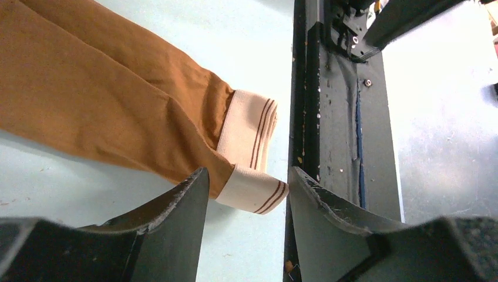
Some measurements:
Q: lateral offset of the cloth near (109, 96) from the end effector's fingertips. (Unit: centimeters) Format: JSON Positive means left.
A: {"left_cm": 8.5}
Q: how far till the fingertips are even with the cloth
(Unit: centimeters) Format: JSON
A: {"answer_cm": 3.9}
